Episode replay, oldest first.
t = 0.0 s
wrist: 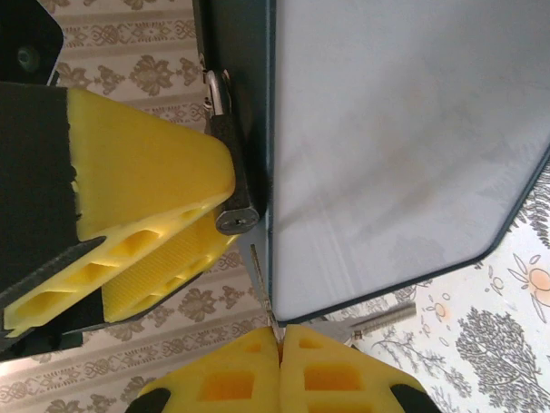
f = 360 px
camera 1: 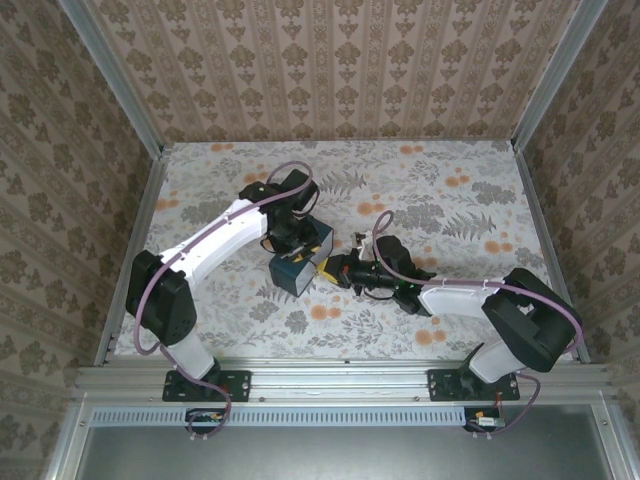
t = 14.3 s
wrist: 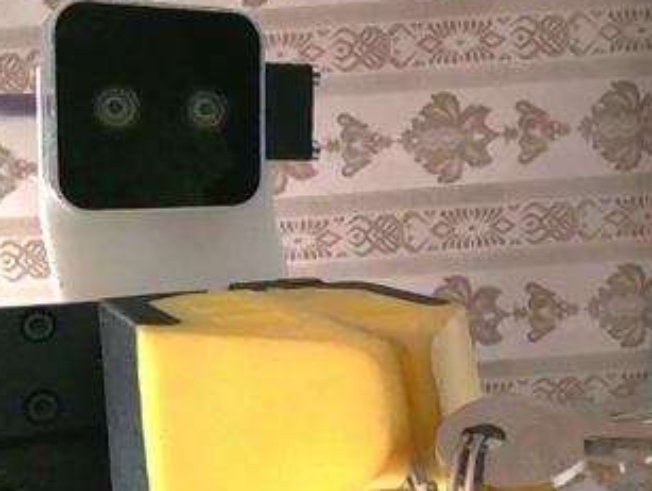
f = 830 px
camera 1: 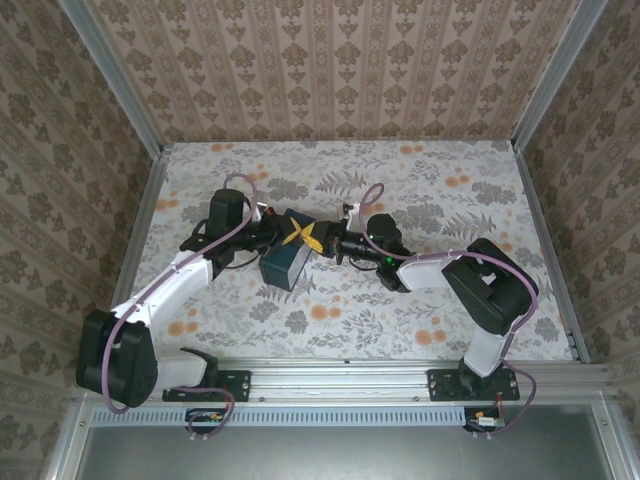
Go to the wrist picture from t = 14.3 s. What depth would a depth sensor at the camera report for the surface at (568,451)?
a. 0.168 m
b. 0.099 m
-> b. 0.099 m
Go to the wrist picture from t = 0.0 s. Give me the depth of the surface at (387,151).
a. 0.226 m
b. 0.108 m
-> b. 0.108 m
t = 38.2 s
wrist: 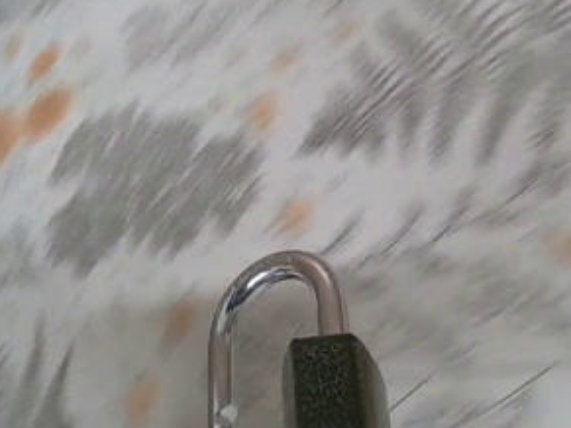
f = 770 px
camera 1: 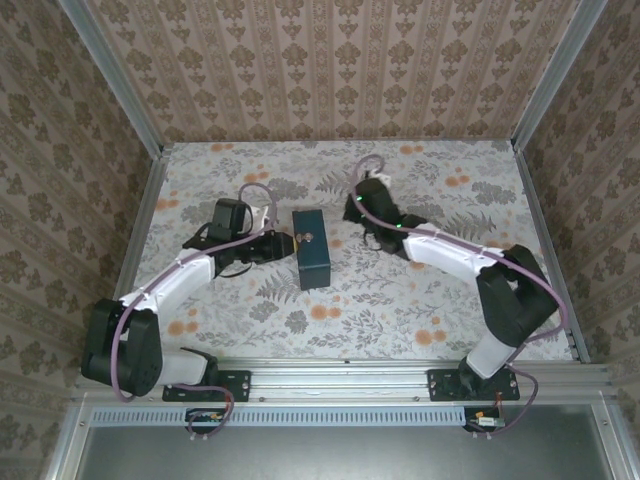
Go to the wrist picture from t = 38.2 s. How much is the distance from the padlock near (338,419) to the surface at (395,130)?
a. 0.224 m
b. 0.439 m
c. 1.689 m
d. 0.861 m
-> a. 0.224 m
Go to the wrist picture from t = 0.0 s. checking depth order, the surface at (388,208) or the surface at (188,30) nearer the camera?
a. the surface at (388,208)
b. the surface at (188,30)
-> a. the surface at (388,208)
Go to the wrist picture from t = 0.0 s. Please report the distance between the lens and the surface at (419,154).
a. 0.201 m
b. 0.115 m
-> b. 0.115 m
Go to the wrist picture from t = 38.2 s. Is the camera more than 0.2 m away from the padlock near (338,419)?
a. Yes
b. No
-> b. No
